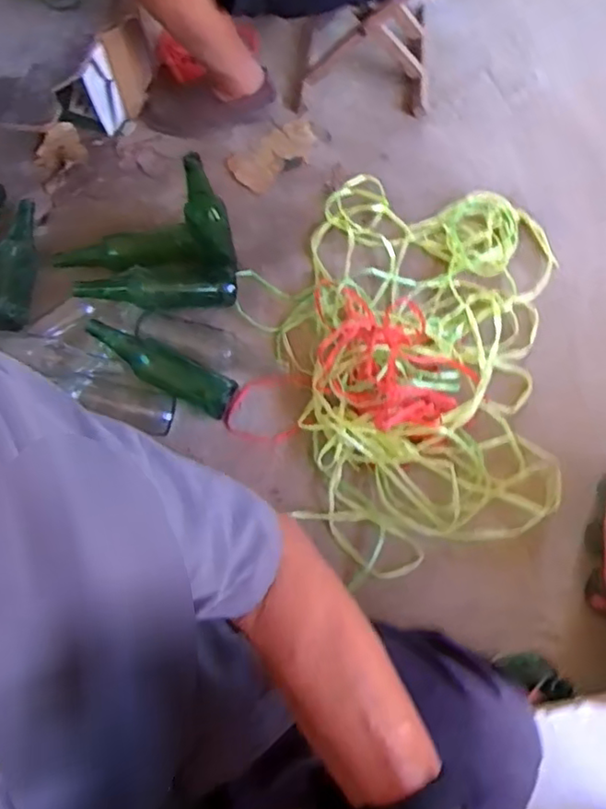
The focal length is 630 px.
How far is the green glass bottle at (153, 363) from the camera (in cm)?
100.4
